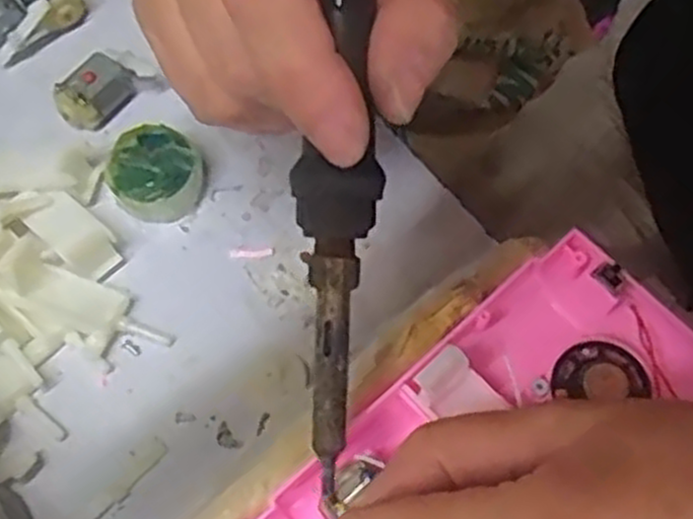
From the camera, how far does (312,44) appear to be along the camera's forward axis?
0.177 metres

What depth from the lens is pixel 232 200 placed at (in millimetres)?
303

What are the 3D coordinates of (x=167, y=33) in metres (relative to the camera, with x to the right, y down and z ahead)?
(-0.047, -0.060, 0.215)

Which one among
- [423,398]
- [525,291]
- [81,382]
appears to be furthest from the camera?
[81,382]

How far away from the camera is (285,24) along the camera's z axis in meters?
0.175

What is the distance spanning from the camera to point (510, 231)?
36.3 centimetres

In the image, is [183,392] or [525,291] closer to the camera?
[525,291]

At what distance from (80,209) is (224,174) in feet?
0.173

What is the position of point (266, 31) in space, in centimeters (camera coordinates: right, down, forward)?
(-1.7, -4.9, 17.6)

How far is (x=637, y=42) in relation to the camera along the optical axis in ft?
1.349

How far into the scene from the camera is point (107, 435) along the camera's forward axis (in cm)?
26.4

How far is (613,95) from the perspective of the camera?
399 millimetres

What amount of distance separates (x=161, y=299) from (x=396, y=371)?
0.097 m

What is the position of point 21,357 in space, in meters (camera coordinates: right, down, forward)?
(-0.106, 0.032, 0.267)

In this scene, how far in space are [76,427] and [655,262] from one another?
0.247m

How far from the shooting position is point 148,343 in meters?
0.277

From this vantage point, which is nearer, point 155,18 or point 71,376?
point 155,18

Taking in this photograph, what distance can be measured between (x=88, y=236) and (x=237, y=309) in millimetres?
56

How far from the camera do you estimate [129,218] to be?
0.299 m

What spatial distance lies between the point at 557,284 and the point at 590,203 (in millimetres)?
135

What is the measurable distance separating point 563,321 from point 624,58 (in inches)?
8.67

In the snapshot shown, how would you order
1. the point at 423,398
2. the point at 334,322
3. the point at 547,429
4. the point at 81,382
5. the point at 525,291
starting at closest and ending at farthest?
the point at 547,429, the point at 334,322, the point at 423,398, the point at 525,291, the point at 81,382
